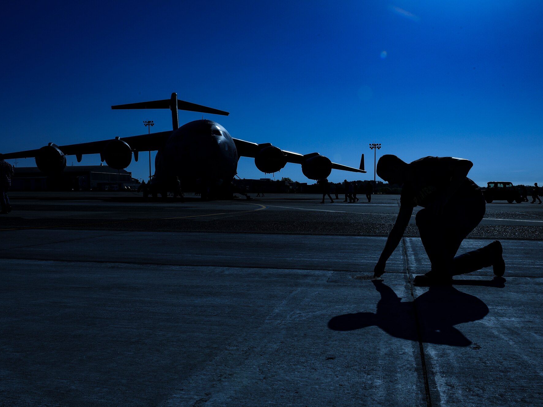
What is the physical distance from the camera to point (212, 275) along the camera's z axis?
150 inches

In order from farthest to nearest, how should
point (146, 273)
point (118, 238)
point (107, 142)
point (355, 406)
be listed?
point (107, 142) → point (118, 238) → point (146, 273) → point (355, 406)

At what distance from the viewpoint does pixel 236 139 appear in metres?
28.8

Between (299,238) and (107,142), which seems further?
(107,142)

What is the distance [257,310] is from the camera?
2.68 m

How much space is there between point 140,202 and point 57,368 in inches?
743

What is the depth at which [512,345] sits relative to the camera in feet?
6.82

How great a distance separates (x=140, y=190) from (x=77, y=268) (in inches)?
2462

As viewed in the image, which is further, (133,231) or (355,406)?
(133,231)

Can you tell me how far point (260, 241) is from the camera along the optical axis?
6287 millimetres

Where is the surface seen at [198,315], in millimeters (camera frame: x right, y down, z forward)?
(-421, 643, 2587)

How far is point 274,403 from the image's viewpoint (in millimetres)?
1532

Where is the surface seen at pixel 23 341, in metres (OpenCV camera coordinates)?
(-1.16, 0.65, 2.08)

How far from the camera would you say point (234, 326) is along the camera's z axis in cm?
237

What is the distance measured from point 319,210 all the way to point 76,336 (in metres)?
12.7

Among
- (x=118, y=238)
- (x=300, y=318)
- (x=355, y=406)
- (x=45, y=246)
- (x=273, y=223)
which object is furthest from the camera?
(x=273, y=223)

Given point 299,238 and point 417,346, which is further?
point 299,238

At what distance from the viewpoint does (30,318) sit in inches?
97.5

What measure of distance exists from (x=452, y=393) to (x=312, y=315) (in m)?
1.07

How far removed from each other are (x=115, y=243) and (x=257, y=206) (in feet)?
36.4

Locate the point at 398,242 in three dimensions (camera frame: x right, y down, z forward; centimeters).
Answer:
(98, 30, 353)

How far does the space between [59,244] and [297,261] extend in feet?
10.4

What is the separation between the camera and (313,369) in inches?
71.0
